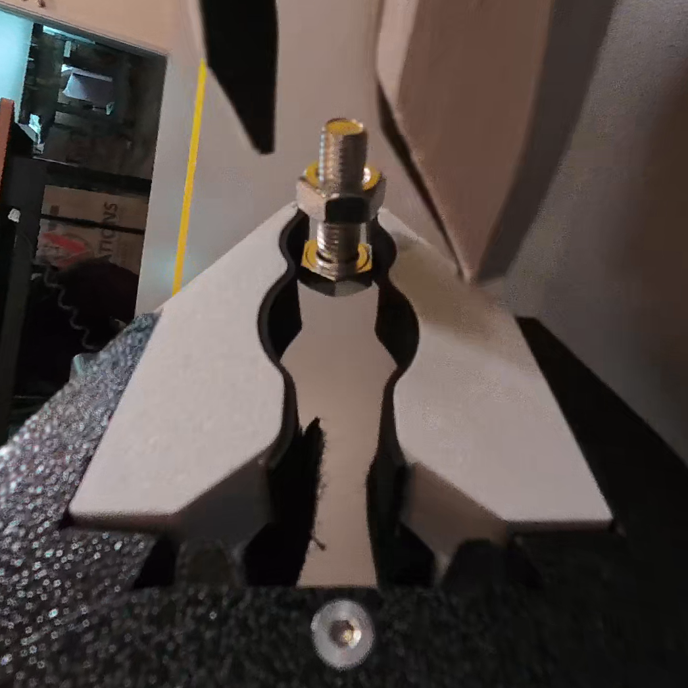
**So how far away from us is pixel <260, 352> in this picture (feet)? Reply in plain English.**
Close to 0.3 ft.

**Checking: how far is pixel <60, 246> from pixel <153, 39> (feet)? Reply in plain English.**
I'd say 5.4 ft.

**What's the 3D distance pixel <91, 104> to pixel <260, 352> (feet)? Reply in plain English.**
That's roughly 14.0 ft.

**For my depth test, please say which of pixel <153, 39> and pixel <494, 569> is the farther object. Reply in plain English.**
Pixel <153, 39>, by depth.

